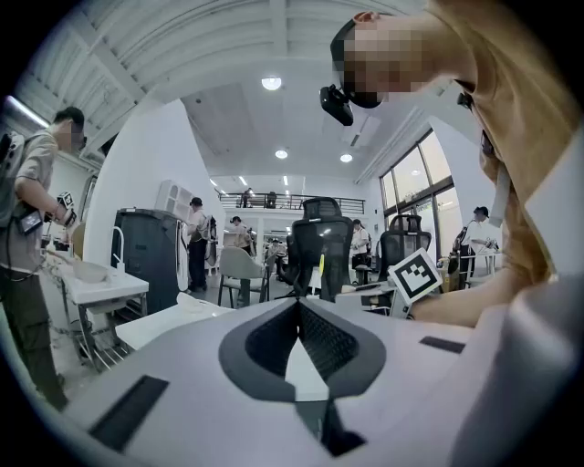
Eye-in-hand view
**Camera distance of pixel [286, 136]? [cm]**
460.0 centimeters.

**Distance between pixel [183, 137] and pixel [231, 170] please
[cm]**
457.4 centimeters.

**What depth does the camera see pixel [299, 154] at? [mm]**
5361 millimeters.

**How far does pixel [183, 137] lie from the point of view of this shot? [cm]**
204.1 centimeters.

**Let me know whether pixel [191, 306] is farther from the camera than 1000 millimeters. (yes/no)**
No.

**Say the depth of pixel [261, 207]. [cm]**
610.9 centimeters.

